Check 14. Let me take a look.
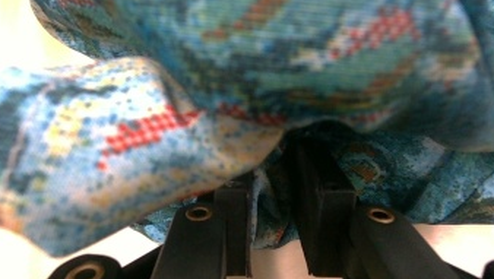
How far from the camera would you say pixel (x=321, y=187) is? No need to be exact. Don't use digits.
Seventy-one millimetres.

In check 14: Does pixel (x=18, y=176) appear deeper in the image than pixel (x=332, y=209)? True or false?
False.

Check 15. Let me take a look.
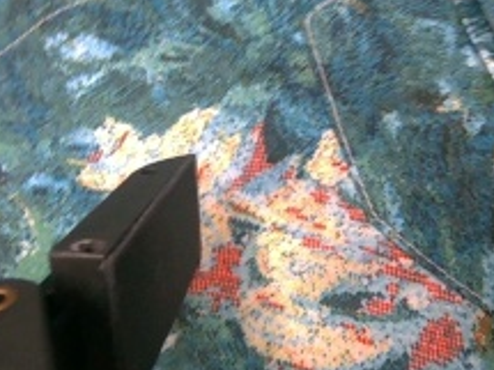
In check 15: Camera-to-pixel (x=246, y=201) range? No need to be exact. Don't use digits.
One hundred twenty-one millimetres.

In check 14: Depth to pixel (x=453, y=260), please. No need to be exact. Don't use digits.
Ninety-one millimetres.

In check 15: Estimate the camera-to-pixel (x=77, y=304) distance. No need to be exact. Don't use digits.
Seventy-one millimetres.

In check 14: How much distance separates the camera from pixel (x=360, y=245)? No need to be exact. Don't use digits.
Sixty-four millimetres.

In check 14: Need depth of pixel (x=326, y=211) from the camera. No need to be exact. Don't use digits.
Seventy-one millimetres.

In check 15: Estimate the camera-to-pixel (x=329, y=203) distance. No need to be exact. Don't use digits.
One hundred eighteen millimetres.

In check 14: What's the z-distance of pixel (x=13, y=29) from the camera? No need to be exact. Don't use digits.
One hundred forty-two millimetres.

